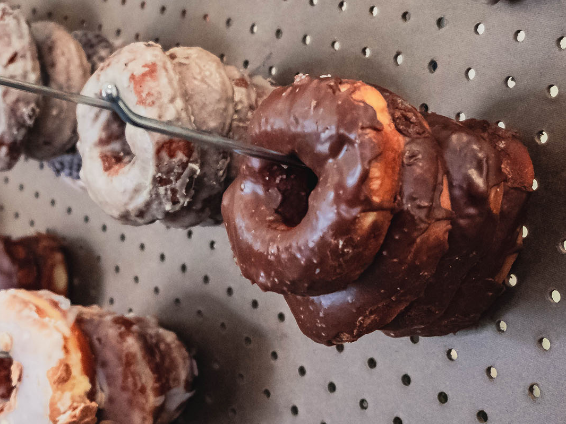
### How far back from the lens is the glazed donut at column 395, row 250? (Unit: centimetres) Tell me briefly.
The glazed donut at column 395, row 250 has a depth from the camera of 41.2 cm.

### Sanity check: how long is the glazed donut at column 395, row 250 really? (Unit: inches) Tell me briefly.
The physical length of the glazed donut at column 395, row 250 comes to roughly 3.4 in.

